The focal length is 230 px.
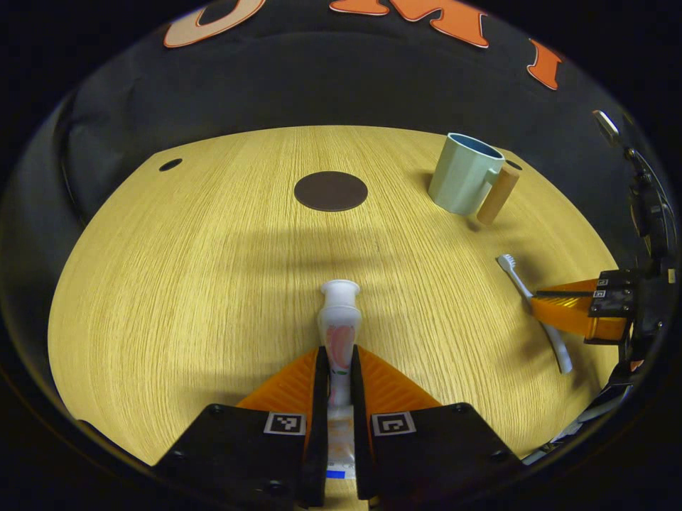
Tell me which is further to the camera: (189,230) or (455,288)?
(189,230)

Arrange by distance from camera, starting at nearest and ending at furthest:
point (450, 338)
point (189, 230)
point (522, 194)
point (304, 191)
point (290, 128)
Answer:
point (450, 338), point (189, 230), point (304, 191), point (522, 194), point (290, 128)

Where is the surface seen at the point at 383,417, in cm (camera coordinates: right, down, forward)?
(1.6, 6.9, 6.3)

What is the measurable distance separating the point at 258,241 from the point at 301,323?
0.120m

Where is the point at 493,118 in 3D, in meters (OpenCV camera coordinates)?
(0.465, -0.483, 0.450)

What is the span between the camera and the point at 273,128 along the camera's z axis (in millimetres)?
489

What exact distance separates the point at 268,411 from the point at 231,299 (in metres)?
0.156

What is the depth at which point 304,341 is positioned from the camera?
17.6cm

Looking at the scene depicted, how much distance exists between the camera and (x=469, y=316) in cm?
19.4

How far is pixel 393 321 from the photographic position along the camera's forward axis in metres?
0.191

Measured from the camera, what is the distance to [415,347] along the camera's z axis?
0.575 feet

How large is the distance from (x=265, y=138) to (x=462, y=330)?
1.843 ft

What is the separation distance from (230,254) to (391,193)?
0.237m

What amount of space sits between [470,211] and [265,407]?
0.341 metres

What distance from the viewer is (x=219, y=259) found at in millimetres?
229

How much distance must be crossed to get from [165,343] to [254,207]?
0.222 meters

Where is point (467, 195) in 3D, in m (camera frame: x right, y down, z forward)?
(0.169, -0.092, 0.261)

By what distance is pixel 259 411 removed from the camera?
0.064m

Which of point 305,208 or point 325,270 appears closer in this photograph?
point 325,270

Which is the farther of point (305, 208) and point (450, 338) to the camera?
point (305, 208)

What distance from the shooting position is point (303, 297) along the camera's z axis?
0.205m

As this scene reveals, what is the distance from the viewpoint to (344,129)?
0.493m

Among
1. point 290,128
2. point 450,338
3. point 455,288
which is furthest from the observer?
point 290,128
